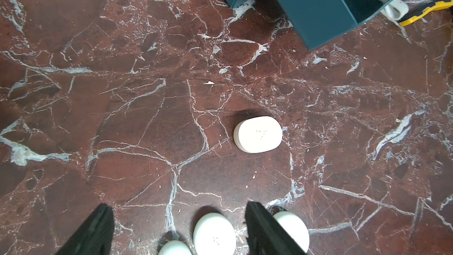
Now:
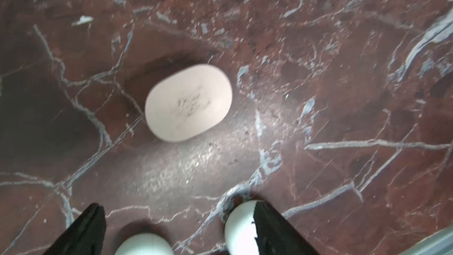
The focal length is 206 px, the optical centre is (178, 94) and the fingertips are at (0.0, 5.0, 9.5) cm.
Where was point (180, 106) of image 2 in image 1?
[256, 133]
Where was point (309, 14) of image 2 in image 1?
[320, 109]
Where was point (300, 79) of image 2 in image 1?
[315, 142]
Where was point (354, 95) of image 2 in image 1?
[347, 161]
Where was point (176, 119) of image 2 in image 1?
[254, 139]
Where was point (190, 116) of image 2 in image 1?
[261, 140]
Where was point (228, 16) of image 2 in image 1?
[279, 99]
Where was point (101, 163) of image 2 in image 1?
[200, 159]
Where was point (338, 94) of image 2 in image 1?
[337, 157]
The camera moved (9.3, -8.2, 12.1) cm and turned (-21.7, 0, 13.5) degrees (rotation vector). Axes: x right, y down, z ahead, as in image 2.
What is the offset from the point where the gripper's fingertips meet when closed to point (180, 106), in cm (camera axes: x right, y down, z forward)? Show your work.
Same point in image 1: (256, 133)
Lens distortion: small
Corrected for the turn = (256, 133) rotated by (21.7, 0, -13.5) degrees = (255, 35)
Disparity in x = 255 - 180 = 75 px
Pixels from centre = 255 - 178 = 77 px
Depth = (focal length · move right - pixels from centre · move ahead) / disparity = (206 · 9.3 - 77 · 12.1) / 75 = (1915.8 - 931.7) / 75 = 984.1 / 75 = 13.1 cm
Right of the camera = (x - centre x) · depth / focal length = (180 - 178) · 13.1 / 206 = 0.1 cm
Down from the camera = (y - centre y) · depth / focal length = (106 - 94) · 13.1 / 206 = 0.8 cm
Offset = (right, down, depth) - fingertips = (0.1, 0.8, 13.1) - (0.0, 5.0, 9.5) = (0.1, -4.2, 3.6) cm
Between the fingers? no
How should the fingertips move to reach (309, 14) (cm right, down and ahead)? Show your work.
Same point in image 1: (320, 109)
Lens distortion: small, but non-square pixels can throw off triangulation
Estimated depth ≈ 16.1 cm
Right of the camera ≈ 10.3 cm
Down from the camera ≈ -5.9 cm
Offset = (right, down, depth) - fingertips = (10.3, -5.9, 16.1) - (0.0, 5.0, 9.5) = (10.3, -10.9, 6.6) cm
Between the fingers? no
